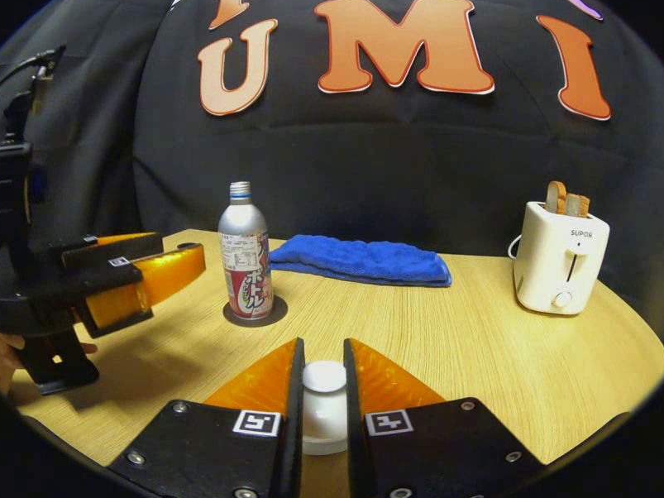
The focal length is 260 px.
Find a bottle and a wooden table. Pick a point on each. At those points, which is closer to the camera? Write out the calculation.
Bottle: pixel (245, 255), depth ≈ 29.6 cm
Wooden table: pixel (492, 353), depth ≈ 22.9 cm
Comparison: 22.9 < 29.6
Answer: wooden table
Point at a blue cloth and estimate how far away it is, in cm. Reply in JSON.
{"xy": [360, 260], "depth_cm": 48.3}
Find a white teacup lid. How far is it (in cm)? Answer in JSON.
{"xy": [324, 380], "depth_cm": 11.1}
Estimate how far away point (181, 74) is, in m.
0.678
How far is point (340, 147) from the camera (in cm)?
56.0
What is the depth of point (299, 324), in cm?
33.0
